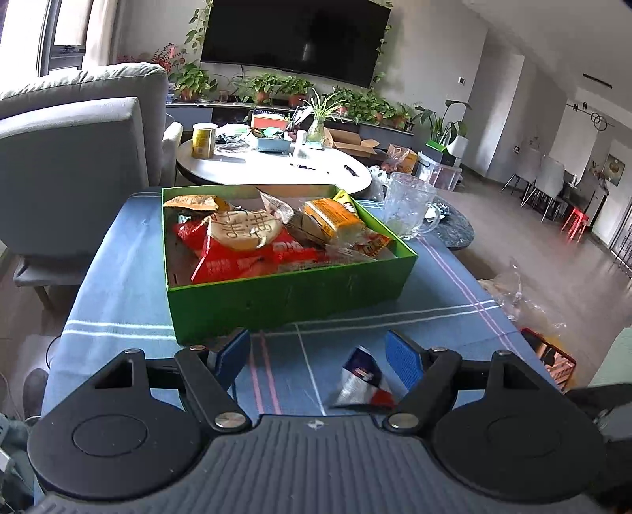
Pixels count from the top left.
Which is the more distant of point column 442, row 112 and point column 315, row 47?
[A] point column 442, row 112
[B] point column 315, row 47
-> A
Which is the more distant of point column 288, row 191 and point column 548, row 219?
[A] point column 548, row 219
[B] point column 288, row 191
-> A
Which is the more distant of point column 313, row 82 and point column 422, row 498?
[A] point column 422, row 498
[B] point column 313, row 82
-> B
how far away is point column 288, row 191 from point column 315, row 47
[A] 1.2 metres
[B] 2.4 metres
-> B
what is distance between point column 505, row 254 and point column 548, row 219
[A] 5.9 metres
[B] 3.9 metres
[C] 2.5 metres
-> C
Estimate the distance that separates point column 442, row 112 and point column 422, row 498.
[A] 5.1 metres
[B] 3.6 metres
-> B
